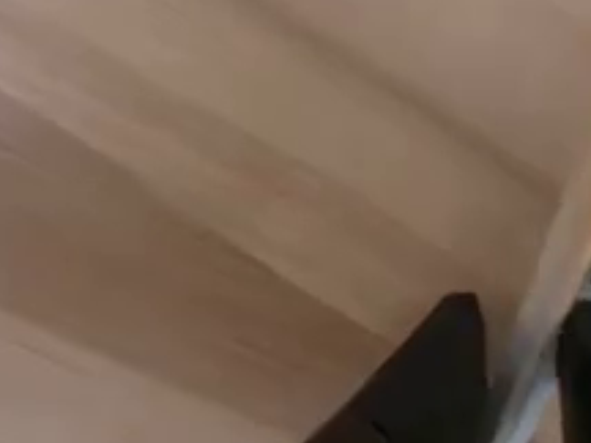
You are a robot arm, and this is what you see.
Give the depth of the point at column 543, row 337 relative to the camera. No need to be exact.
11 cm.

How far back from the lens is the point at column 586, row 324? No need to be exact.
9 cm.

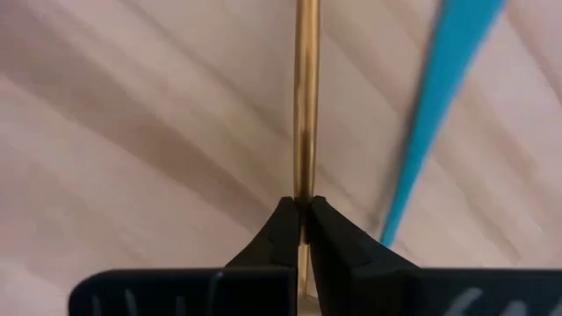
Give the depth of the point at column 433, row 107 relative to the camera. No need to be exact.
11 cm.

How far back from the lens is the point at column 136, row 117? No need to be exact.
11 cm.

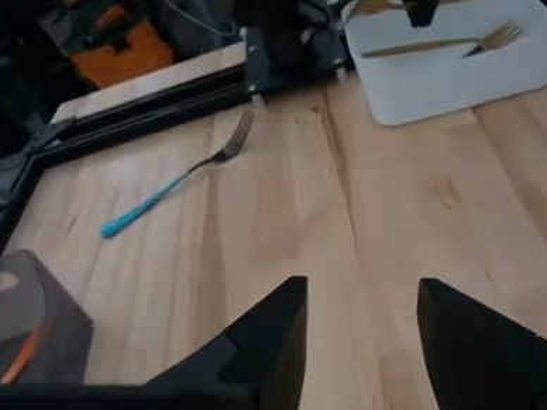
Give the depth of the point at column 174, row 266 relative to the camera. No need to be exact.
42 cm.

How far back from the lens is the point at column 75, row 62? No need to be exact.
248 cm.

